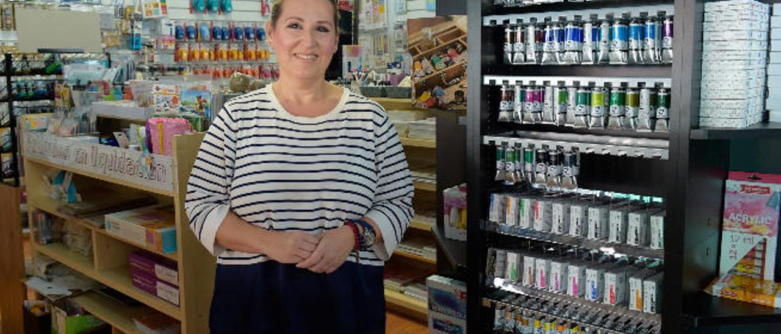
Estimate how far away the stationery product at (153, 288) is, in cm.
320.1
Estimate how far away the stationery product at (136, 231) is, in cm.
319.1
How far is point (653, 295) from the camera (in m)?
2.42
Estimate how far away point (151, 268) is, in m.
3.21
